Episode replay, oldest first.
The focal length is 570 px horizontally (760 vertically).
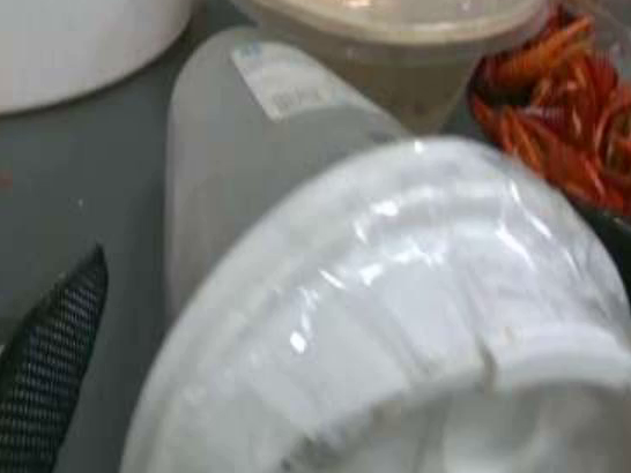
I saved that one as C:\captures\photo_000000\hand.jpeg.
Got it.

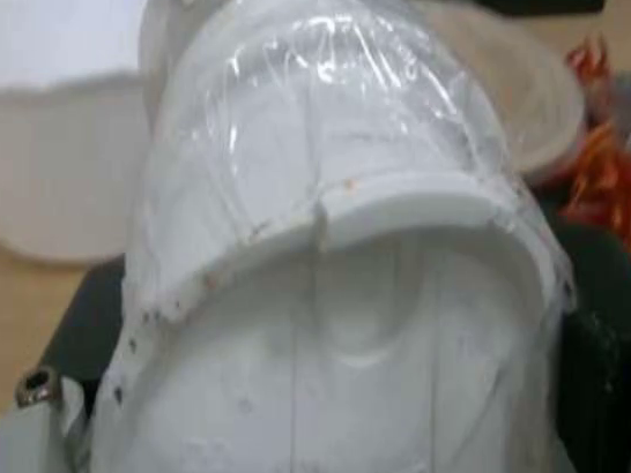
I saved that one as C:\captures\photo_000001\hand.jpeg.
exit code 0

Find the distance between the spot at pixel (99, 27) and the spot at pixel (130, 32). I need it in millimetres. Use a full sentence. distance from the spot at pixel (99, 27) to the spot at pixel (130, 32) is roughly 23 mm
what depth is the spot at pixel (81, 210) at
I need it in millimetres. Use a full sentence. In this image, the depth of the spot at pixel (81, 210) is roughly 290 mm.
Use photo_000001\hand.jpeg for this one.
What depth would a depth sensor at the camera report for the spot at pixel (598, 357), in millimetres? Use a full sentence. Seen from the camera, the spot at pixel (598, 357) lies at a depth of 90 mm.
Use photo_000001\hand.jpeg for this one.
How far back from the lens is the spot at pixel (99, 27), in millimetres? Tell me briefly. The spot at pixel (99, 27) sits 426 mm from the camera.
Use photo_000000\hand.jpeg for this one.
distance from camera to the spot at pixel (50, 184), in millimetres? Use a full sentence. The photo places the spot at pixel (50, 184) at a depth of 226 mm.
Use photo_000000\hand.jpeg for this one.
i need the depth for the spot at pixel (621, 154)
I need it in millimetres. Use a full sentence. Measured from the camera, the spot at pixel (621, 154) is 197 mm away.
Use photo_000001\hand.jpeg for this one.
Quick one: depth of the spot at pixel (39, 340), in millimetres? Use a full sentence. The camera sees the spot at pixel (39, 340) at a depth of 273 mm.
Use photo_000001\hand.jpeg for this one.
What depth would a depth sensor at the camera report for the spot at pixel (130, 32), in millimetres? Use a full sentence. The spot at pixel (130, 32) is at a depth of 431 mm.
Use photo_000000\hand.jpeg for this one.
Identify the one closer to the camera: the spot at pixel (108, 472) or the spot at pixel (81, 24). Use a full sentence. Measured from the camera, the closer of the spot at pixel (108, 472) and the spot at pixel (81, 24) is the spot at pixel (108, 472).
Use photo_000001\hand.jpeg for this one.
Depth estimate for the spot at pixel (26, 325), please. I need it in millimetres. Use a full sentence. The distance between the camera and the spot at pixel (26, 325) comes out to 280 mm.
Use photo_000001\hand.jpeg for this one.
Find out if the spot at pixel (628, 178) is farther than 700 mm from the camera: no
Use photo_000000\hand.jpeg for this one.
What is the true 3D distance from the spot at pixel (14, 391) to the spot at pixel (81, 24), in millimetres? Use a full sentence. Going straight from the spot at pixel (14, 391) to the spot at pixel (81, 24) covers 202 mm.
